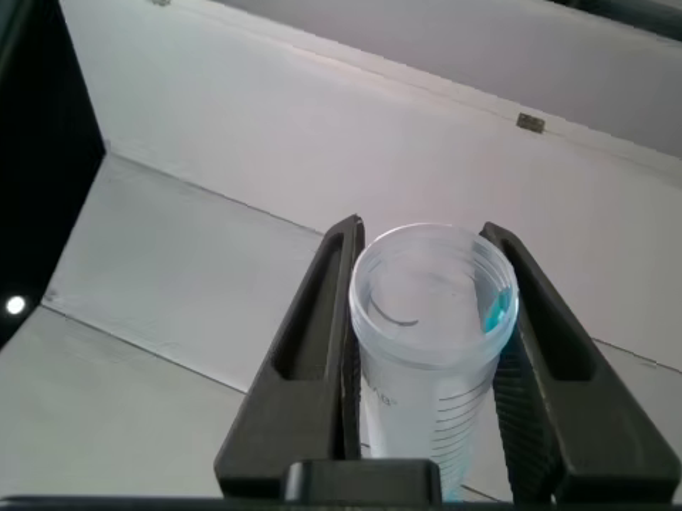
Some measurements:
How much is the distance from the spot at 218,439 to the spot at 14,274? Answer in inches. About 99.0 inches.
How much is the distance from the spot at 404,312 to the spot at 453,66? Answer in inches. About 38.7 inches.
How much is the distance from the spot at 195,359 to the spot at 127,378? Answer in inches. About 6.7 inches.
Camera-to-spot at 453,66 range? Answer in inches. About 37.8 inches.
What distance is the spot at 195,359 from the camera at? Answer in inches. About 45.6 inches.
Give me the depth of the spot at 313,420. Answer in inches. About 2.8 inches.
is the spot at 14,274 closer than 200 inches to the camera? Yes.
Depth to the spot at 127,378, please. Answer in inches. About 45.7 inches.
